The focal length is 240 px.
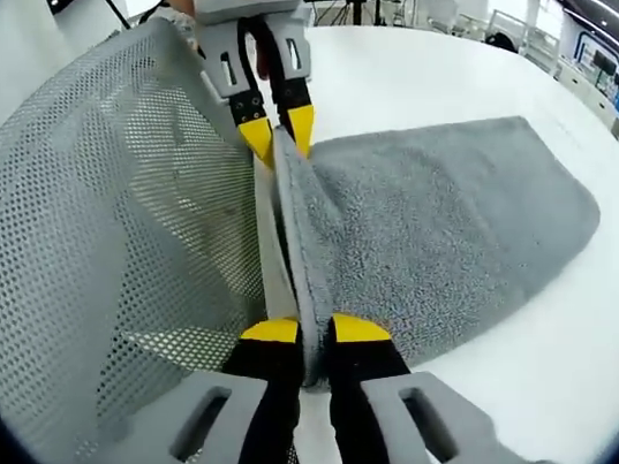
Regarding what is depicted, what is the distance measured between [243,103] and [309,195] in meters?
0.085

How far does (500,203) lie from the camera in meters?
0.188

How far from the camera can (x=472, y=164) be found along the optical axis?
20.7cm

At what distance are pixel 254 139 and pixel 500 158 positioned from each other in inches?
10.46

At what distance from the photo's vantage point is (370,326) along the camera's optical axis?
0.327 feet

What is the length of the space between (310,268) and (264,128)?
0.360ft

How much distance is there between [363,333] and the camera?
0.094m

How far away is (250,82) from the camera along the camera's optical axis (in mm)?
153

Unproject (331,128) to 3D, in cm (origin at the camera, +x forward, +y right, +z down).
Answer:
(23.9, 2.3, -10.8)

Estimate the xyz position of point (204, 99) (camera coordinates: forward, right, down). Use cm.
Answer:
(20.1, -10.5, -13.0)

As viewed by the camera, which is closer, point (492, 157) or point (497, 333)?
point (497, 333)

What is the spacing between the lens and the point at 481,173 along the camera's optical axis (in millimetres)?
203

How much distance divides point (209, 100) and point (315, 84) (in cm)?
16.5

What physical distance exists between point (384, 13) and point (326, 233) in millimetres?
2508

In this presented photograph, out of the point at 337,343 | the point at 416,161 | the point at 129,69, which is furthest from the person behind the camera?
the point at 416,161

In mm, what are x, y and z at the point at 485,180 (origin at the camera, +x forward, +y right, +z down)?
(199, 181, -49)

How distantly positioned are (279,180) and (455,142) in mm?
198

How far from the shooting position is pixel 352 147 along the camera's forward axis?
213 mm

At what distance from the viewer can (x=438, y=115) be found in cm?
24.9

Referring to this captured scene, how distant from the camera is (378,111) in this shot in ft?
0.836

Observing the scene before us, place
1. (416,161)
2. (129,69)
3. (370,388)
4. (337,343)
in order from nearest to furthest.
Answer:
1. (370,388)
2. (337,343)
3. (129,69)
4. (416,161)

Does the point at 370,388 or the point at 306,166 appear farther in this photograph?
the point at 306,166

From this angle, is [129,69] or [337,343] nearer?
[337,343]
